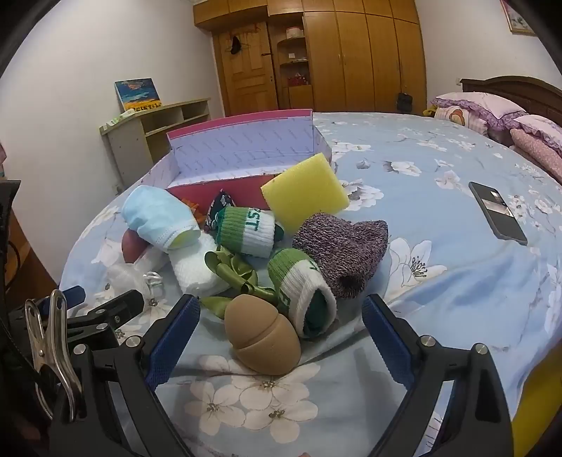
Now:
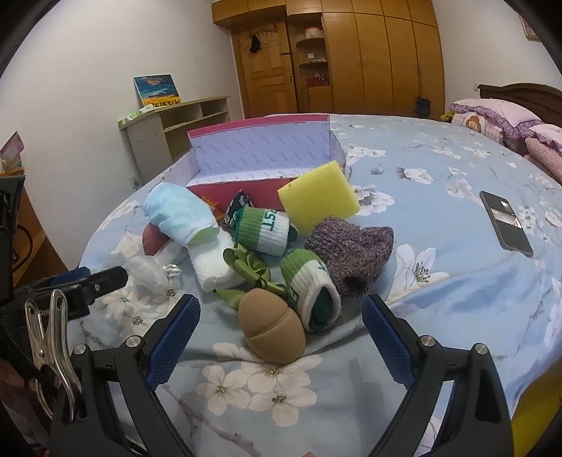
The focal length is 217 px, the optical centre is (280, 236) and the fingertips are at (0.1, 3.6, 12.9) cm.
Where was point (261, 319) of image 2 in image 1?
[251, 327]
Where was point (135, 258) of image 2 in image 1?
[114, 267]
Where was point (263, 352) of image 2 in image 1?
[254, 363]
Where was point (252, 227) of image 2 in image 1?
[235, 228]
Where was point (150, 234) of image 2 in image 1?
[129, 240]
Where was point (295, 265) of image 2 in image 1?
[283, 267]
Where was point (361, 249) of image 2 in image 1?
[354, 246]
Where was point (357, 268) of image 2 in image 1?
[352, 266]
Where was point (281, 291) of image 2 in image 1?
[270, 296]
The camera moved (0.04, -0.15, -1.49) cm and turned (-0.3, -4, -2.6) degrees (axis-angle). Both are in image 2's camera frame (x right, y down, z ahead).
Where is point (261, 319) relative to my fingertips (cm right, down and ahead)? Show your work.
Same point in image 1: (251, 327)
Lens distortion: small
Corrected for the turn = (251, 327) rotated by (0.3, 4, 2.6) degrees = (262, 324)
Shift in y = 324 - 319 = 5 px, too small to triangulate
Depth ≈ 13.0 cm
Right of the camera ≈ -1.2 cm
Down from the camera ≈ 5.2 cm
Offset = (right, down, depth) - fingertips = (-1.2, 5.2, 13.0) - (0.1, 3.6, 12.9) = (-1.3, 1.6, 0.1) cm
Is that point where the fingertips would close? maybe
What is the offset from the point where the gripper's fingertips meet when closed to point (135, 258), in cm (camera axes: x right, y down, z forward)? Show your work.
Same point in image 1: (114, 267)
Lens distortion: too large to triangulate
Depth ≈ 19.3 cm
Right of the camera ≈ -15.5 cm
Down from the camera ≈ 2.4 cm
Offset = (right, down, depth) - fingertips = (-15.5, 2.4, 19.3) - (0.1, 3.6, 12.9) = (-15.6, -1.2, 6.4) cm
Is that point where the fingertips would close? no
